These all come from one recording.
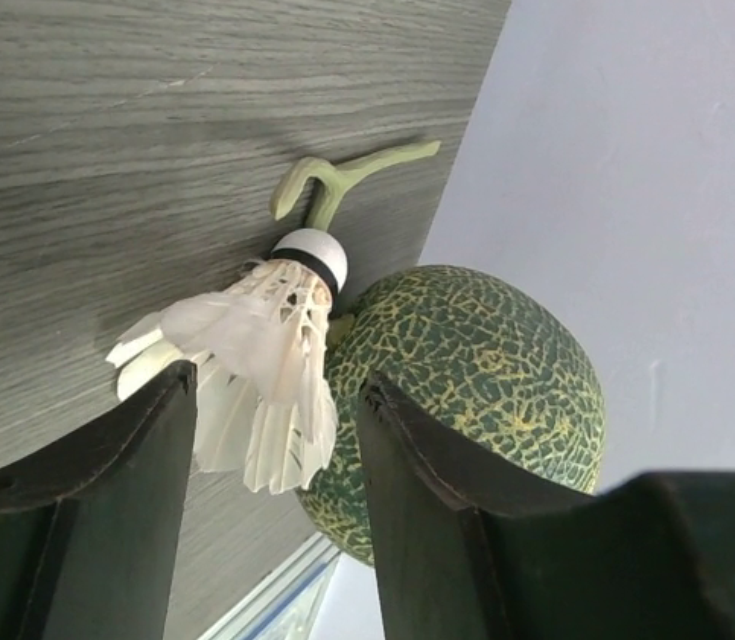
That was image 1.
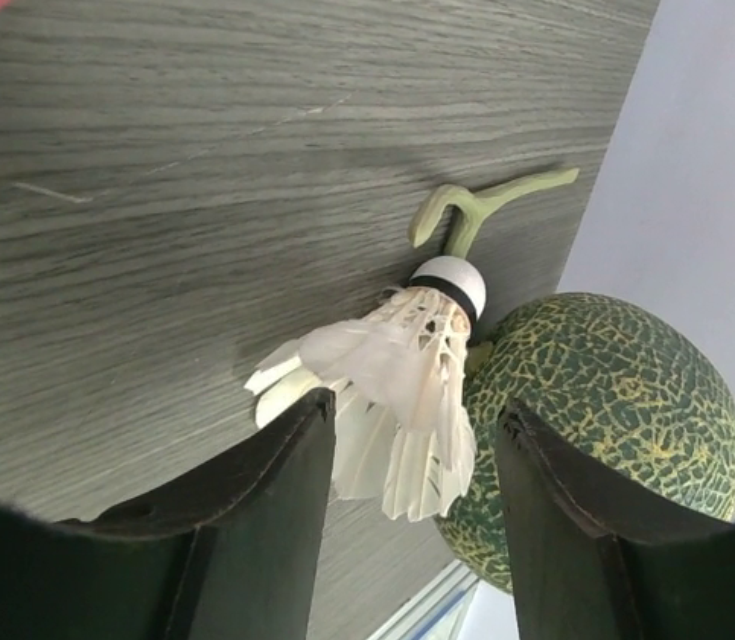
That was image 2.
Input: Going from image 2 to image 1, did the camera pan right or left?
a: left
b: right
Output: b
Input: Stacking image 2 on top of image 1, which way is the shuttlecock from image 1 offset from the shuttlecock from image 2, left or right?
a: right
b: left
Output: b
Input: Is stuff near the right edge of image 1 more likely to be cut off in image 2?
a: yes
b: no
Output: a
